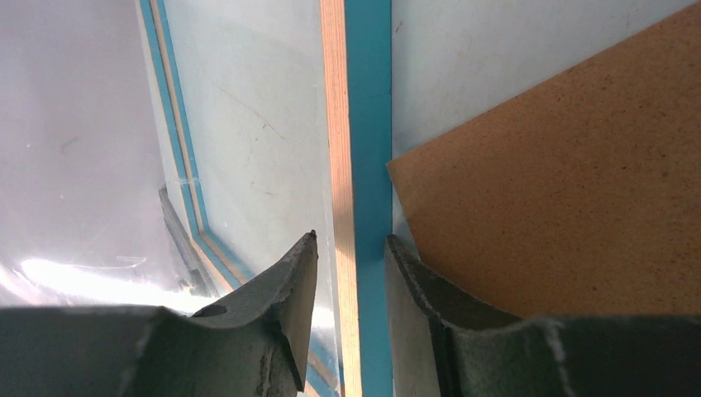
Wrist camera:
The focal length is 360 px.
Work out how far the spot at (345,50) is from the camera's viewpoint. Measure in centimeters. No need to be exact. 12 centimeters
Work out how far the spot at (178,214) is from the camera's viewpoint. Measure in centimeters. No need to be exact. 56 centimeters
Work out how far the spot at (436,64) is from the camera's viewpoint. Measure in centimeters. No need to be exact. 11 centimeters
Work out how far the spot at (184,125) is from the camera's viewpoint. Measure in centimeters. No need to be exact. 39 centimeters
